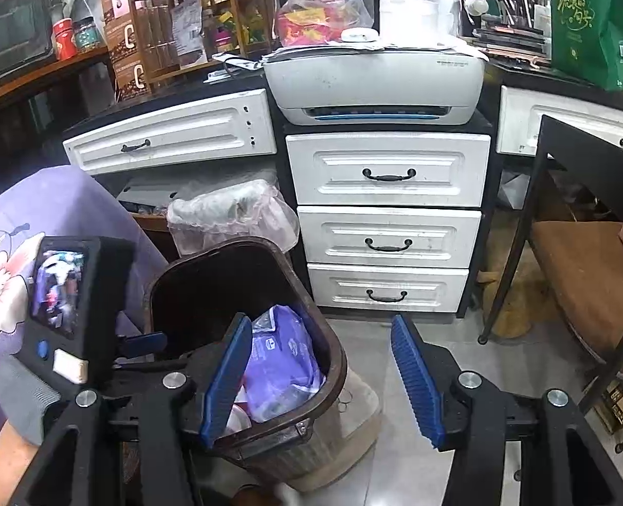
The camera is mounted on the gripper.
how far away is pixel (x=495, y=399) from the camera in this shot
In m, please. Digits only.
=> 0.064
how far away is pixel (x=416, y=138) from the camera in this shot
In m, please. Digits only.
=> 0.566
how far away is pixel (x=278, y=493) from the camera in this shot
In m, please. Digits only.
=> 0.592
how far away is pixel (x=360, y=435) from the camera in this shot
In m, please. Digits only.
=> 0.529
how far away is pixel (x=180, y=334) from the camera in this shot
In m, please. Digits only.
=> 0.473
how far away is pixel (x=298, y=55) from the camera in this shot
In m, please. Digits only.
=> 0.484
